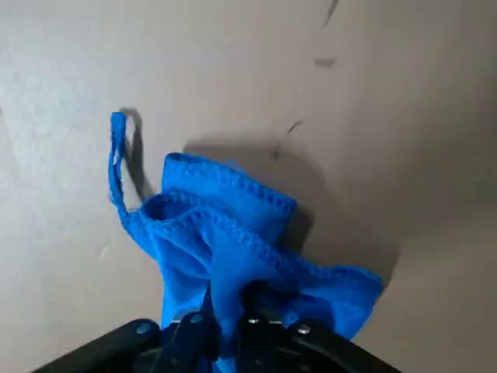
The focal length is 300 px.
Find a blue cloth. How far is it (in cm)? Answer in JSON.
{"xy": [213, 224], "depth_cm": 11.9}
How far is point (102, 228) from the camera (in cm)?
15.4
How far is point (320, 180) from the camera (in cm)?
13.8
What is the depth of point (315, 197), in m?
0.142
